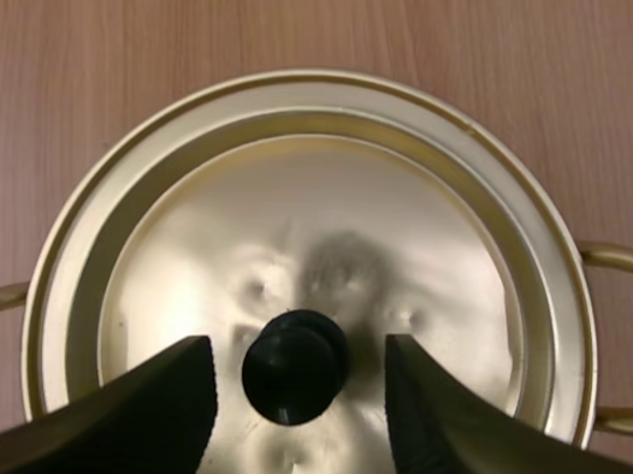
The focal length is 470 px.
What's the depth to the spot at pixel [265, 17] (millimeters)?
Maybe 225mm.
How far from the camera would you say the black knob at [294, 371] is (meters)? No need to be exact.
Looks like 0.11m.
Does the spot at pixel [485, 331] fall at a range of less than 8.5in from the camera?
Yep
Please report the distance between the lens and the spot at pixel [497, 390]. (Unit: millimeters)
I'd estimate 134mm.
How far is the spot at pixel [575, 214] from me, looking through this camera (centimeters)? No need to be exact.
Somewhere near 20cm.
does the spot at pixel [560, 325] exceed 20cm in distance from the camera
Nope
